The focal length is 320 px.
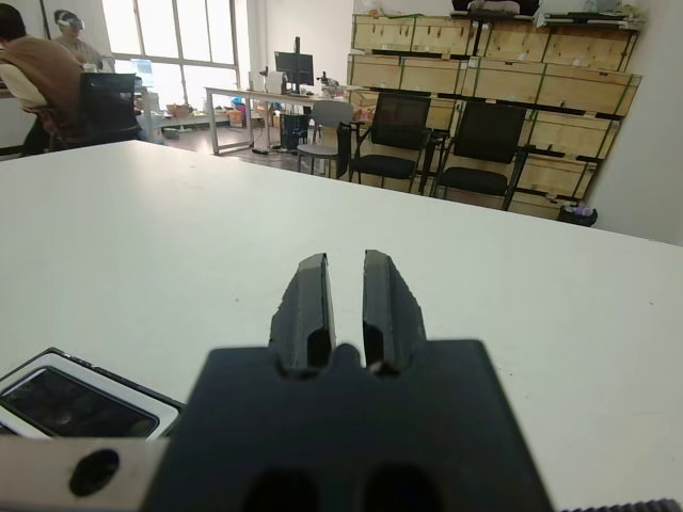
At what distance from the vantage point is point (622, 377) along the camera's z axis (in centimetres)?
24.2

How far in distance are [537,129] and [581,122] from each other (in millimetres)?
277

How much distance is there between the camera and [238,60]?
4504 mm

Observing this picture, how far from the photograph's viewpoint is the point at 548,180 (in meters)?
2.437

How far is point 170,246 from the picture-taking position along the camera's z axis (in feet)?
1.181

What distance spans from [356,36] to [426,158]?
1429 mm

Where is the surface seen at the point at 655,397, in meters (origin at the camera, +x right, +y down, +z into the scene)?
(0.222, 0.091, 0.226)

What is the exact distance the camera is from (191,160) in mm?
711

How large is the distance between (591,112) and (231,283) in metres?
2.853

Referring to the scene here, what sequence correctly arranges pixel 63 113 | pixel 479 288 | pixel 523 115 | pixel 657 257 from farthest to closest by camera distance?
pixel 523 115 → pixel 63 113 → pixel 657 257 → pixel 479 288

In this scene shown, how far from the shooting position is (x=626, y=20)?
6.600 ft

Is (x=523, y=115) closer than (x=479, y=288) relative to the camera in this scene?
No

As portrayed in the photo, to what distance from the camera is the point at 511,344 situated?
266 millimetres

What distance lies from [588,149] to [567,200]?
1.213 feet

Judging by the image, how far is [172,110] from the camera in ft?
13.495

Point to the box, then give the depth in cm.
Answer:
(74, 397), 16.5 cm

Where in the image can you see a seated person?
(43, 74)

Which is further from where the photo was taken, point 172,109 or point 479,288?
point 172,109

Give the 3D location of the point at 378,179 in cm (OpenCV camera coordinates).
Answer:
(22.0, -81.2, 272.9)
